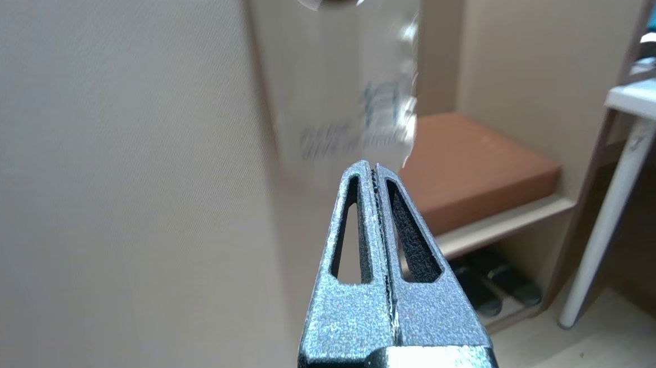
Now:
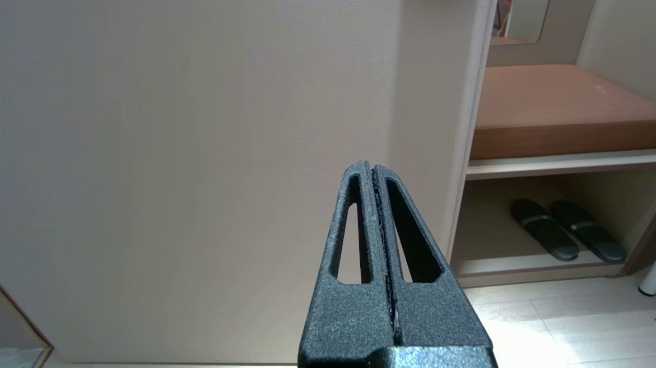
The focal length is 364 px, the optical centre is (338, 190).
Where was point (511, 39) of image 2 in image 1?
hidden
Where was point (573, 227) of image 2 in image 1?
[491, 274]
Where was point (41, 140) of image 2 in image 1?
out of view
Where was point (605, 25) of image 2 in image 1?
[474, 73]
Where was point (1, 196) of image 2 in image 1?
out of view
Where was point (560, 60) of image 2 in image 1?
[440, 107]
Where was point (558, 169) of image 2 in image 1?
[473, 246]
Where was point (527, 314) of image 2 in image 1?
out of view
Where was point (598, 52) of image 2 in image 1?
[473, 98]
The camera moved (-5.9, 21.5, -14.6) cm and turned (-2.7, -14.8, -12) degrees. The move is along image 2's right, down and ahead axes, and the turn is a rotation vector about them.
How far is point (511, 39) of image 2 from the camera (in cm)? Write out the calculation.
Same point in image 1: hidden, so can't triangulate
Depth ≈ 114.9 cm
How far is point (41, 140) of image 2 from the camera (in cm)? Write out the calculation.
Same point in image 1: out of view, so can't triangulate
Depth ≈ 54.6 cm
